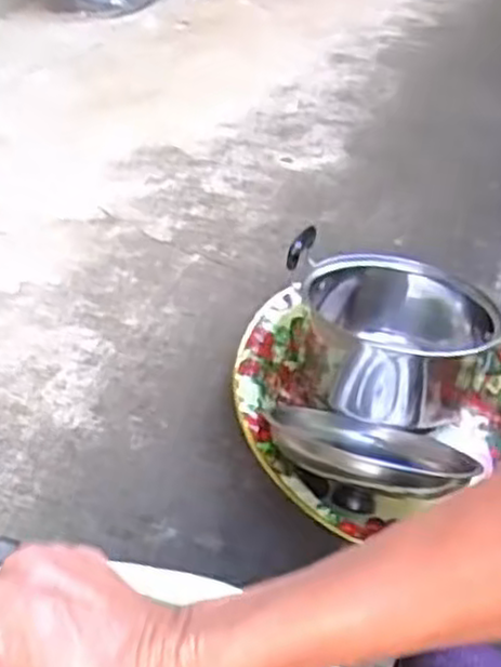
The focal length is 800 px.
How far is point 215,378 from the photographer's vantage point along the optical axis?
0.847 meters

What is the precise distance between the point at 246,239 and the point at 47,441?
451 millimetres

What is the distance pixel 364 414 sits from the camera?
0.785 meters

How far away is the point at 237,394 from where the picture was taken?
743mm

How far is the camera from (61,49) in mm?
1605

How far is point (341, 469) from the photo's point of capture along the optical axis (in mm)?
626

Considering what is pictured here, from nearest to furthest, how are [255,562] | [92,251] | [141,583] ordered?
[141,583]
[255,562]
[92,251]

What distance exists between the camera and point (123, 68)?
5.104ft

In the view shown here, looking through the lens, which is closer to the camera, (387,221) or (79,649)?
(79,649)

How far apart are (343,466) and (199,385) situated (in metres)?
0.253

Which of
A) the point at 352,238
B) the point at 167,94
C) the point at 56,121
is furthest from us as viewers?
the point at 167,94

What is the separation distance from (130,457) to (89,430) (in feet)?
0.182

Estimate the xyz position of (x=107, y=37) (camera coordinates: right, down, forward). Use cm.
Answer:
(-30.1, -61.9, 167.6)

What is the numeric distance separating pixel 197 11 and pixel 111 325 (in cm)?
119.8

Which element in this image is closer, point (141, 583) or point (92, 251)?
point (141, 583)

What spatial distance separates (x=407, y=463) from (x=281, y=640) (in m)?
0.478

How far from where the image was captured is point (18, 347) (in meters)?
0.859

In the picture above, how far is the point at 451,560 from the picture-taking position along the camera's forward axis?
281 mm

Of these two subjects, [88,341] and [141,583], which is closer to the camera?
[141,583]

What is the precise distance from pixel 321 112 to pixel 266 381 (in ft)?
2.612

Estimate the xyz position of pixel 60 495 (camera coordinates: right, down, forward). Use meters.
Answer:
(-0.171, 0.146, 0.697)

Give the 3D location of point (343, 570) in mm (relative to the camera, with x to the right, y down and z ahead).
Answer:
(34, 89, 298)

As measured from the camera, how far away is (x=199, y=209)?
3.749 feet
